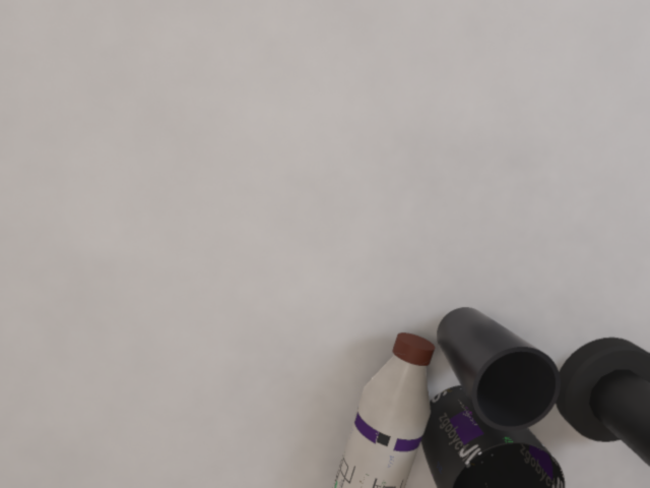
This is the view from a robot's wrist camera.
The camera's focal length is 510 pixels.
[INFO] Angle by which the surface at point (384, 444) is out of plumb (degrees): 71°
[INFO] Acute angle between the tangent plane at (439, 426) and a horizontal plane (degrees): 87°
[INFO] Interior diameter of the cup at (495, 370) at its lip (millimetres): 53 millimeters
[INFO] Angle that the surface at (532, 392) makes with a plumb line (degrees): 4°
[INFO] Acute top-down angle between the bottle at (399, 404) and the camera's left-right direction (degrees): 75°
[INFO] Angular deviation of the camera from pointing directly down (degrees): 14°
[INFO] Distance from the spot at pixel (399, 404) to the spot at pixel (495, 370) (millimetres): 82 millimeters
